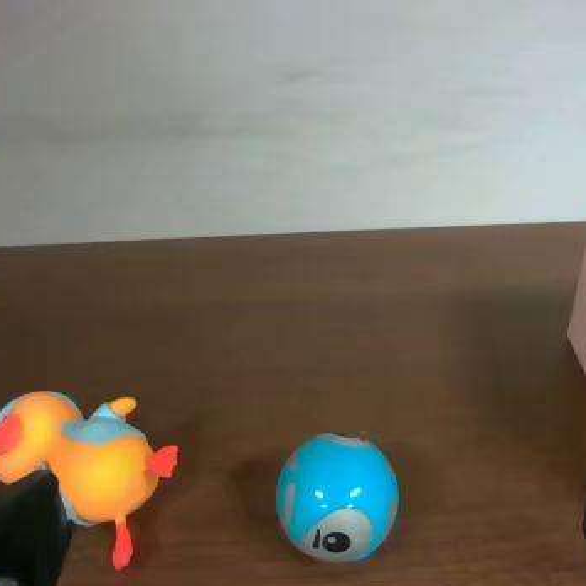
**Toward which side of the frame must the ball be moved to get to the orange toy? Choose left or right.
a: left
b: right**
a: left

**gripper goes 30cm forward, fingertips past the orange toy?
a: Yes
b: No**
a: Yes

